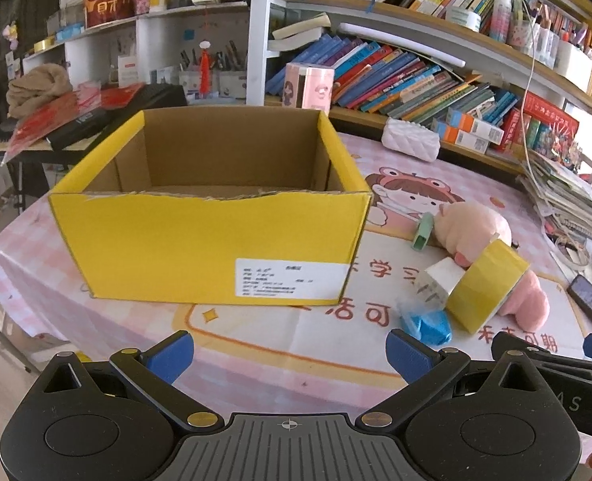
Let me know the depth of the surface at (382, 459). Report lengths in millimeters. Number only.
44

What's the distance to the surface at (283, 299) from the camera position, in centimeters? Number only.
25.0

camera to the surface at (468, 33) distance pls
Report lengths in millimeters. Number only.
443

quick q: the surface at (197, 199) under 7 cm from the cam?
Nope

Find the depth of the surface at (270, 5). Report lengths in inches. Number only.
20.3

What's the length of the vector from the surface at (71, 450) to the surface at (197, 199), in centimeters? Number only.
16.1

